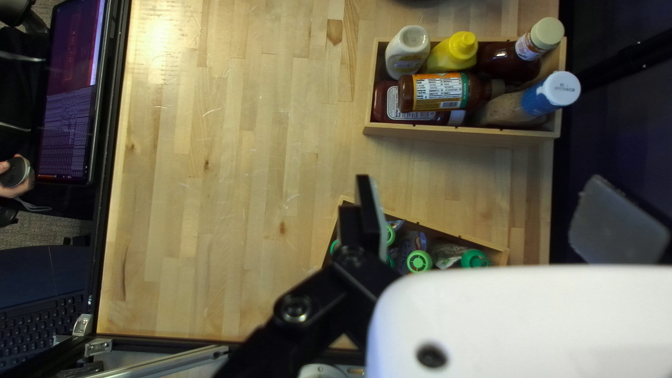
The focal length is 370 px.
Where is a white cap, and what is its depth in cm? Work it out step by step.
Position in the image: (561, 87)
Endpoints: (547, 77), (576, 100)
Size in pixels = sqrt((576 - 547)^2 + (100 - 77)^2) = 37 px
Physical size ≈ 4.4 cm
Depth = focal length * physical size / size in pixels = 370 * 4.4 / 37 = 44.0 cm
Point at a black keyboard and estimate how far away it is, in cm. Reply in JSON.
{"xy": [40, 319], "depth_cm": 80.2}
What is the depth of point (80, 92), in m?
0.659
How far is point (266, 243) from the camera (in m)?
0.635
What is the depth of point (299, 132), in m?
0.645
